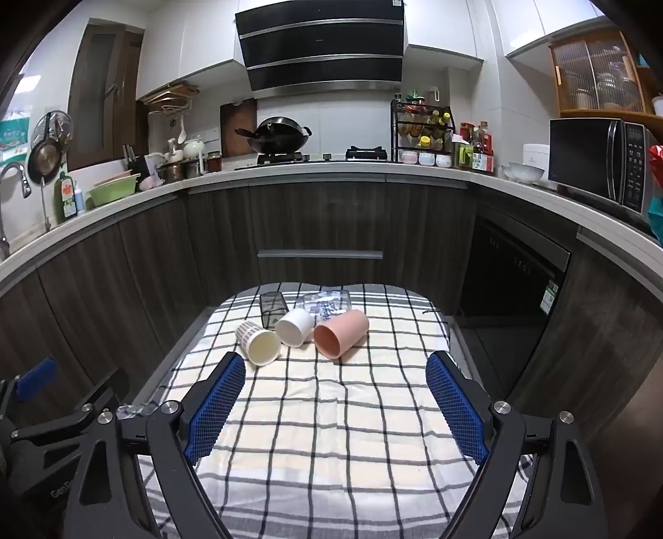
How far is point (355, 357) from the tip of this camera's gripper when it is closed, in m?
0.382

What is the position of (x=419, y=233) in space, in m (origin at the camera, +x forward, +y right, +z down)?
(1.057, 0.367, -0.227)

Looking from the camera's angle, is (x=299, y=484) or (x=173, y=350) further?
(x=173, y=350)

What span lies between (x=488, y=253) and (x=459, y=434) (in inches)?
37.79

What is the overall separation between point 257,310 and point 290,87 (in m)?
1.325

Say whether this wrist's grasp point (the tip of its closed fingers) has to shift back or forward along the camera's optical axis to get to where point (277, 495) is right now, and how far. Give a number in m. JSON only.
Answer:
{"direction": "forward", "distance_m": 0.121}

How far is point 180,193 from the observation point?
103.6cm

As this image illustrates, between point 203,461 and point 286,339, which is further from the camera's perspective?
point 286,339

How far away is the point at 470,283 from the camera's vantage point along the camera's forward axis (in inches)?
40.29

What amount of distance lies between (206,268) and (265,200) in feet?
1.715

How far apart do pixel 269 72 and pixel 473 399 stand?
5.436 feet

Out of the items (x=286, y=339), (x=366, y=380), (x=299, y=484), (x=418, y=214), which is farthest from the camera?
(x=418, y=214)

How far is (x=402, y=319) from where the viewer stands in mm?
602

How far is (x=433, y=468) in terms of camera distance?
0.272 metres

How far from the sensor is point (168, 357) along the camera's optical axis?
1013 mm

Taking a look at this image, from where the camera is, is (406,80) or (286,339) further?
(406,80)

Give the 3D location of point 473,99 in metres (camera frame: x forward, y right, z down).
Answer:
(1.006, 0.785, -1.054)

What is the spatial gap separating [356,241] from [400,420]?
0.855 meters

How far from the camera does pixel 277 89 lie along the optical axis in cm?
116.2

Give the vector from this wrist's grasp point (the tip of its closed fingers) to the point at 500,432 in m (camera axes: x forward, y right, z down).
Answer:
(-0.071, 0.051, 0.010)

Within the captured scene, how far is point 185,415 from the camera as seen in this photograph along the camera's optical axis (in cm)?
6.7

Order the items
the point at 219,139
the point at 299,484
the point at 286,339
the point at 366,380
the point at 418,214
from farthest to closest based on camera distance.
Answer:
1. the point at 219,139
2. the point at 418,214
3. the point at 286,339
4. the point at 366,380
5. the point at 299,484

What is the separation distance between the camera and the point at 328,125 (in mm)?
1342

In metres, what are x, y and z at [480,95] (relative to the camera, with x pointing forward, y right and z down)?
(0.917, 0.778, -1.019)

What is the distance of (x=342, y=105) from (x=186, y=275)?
1.327m

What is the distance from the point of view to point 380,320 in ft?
1.973

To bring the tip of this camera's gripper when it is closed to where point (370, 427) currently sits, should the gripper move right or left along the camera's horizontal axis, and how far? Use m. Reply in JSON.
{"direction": "right", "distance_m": 0.052}
